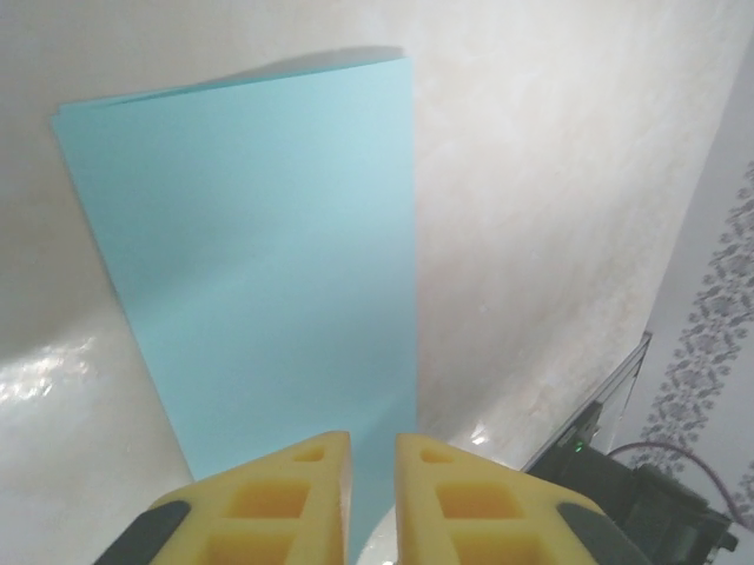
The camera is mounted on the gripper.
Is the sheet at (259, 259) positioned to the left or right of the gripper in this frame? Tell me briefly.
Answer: From what I can see, left.
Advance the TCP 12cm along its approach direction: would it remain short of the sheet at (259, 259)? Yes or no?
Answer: No
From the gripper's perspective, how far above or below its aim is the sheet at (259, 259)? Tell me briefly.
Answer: Around 2.2cm up, I think.
